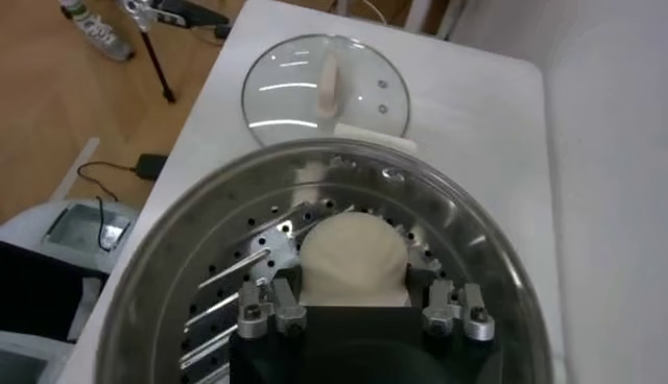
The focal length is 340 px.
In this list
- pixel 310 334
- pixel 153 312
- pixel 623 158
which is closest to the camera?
pixel 310 334

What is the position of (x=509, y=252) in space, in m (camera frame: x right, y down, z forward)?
(0.132, 0.045, 0.260)

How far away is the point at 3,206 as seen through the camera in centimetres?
122.4

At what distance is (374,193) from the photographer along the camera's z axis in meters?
0.34

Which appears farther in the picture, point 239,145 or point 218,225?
point 239,145

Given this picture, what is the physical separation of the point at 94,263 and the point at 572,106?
1157 millimetres

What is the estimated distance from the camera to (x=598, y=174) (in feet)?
1.57

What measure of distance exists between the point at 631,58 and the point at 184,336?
0.64 m

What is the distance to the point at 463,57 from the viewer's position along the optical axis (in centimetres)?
64.1

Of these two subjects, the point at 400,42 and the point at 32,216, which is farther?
the point at 32,216

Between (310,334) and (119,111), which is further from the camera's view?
(119,111)

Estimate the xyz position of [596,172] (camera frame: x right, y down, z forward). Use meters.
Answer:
(0.370, -0.030, 0.484)

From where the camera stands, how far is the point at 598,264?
0.44m

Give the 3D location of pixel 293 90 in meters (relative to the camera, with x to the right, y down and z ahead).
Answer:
(-0.075, -0.174, 0.577)

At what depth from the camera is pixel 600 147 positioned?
0.49 m

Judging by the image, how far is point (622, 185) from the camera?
1.422 ft

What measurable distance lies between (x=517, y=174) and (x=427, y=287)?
1.428 ft

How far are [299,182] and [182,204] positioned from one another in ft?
0.37

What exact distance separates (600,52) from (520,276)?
0.49 m

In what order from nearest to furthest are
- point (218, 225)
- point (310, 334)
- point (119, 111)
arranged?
1. point (310, 334)
2. point (218, 225)
3. point (119, 111)

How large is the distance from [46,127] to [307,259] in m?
1.66

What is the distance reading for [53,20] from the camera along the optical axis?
1612mm

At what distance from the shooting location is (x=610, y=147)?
0.47 m
